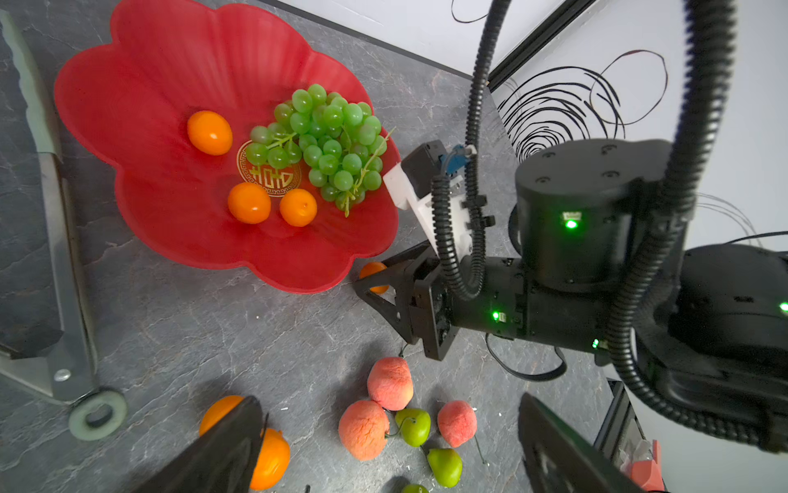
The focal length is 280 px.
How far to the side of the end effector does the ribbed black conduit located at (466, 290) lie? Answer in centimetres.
Roughly 4.7 cm right.

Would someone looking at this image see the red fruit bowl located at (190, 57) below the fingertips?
No.

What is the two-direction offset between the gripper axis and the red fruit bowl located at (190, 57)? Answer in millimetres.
It's 165 mm left and 119 mm up.

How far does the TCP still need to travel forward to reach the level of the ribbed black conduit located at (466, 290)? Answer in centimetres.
7.7 cm from the fingertips.

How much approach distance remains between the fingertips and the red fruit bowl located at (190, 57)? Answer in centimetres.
Approximately 21.4 cm.

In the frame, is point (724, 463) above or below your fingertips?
Point (724, 463) appears below the fingertips in the frame.

